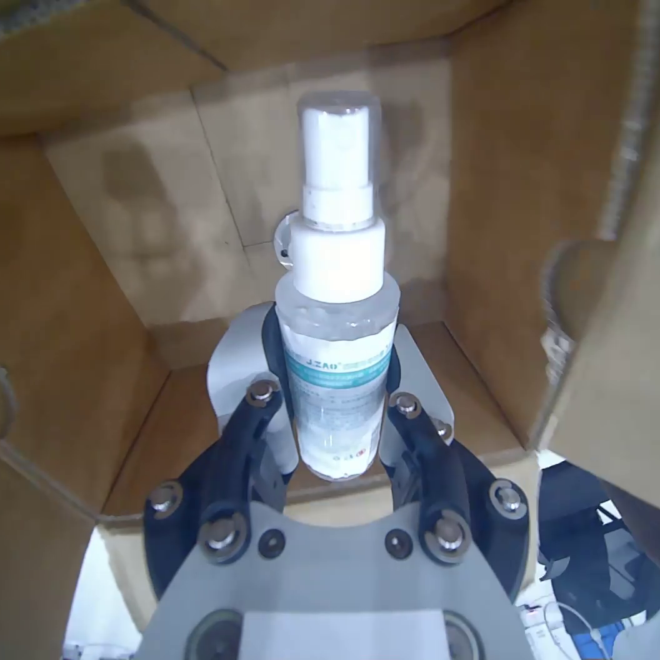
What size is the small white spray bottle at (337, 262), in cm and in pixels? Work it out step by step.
True span ≈ 15.2 cm
Opposite edges: (337, 91), (337, 480)
Apparent span = 480 - 91 = 389 px
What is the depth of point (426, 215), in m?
0.245
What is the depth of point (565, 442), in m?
0.162
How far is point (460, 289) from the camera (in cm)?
25.0
